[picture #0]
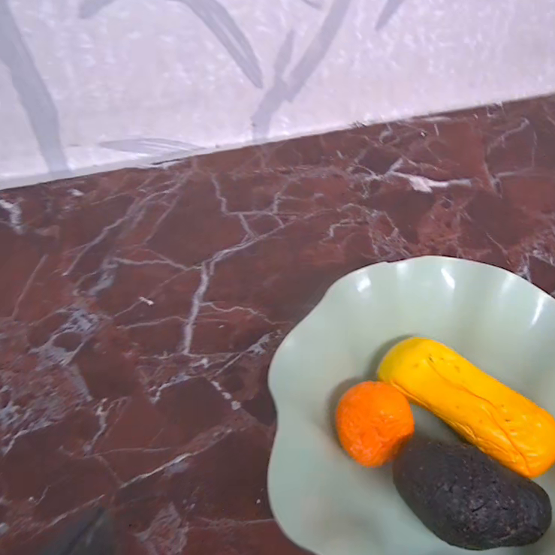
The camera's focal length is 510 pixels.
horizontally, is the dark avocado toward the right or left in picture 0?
right
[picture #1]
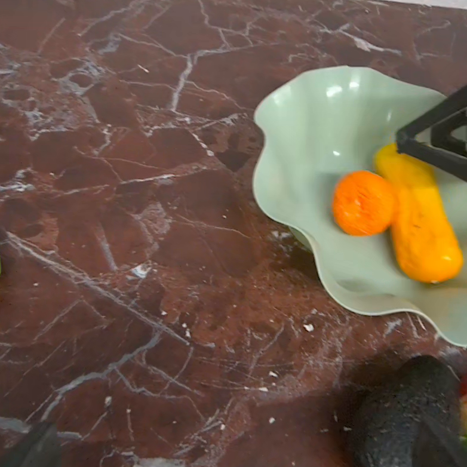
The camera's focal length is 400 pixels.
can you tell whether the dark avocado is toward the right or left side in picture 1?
right
